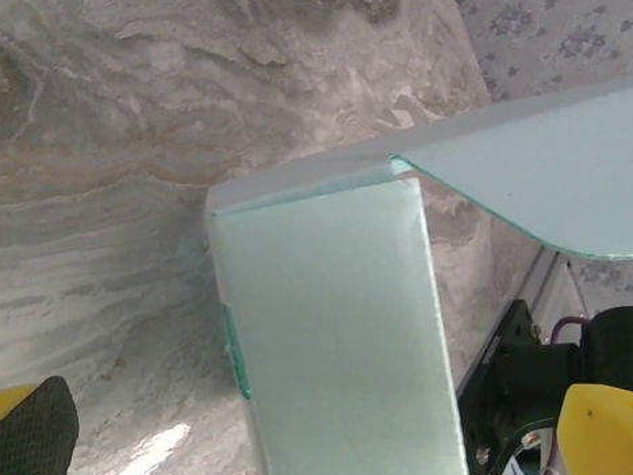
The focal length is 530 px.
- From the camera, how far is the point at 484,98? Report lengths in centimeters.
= 60.1
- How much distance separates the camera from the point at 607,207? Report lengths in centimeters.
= 9.8
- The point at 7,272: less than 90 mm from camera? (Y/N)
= N
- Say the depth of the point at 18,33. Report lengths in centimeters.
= 20.4
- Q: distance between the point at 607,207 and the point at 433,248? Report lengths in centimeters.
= 33.7
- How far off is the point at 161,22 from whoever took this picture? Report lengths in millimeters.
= 261
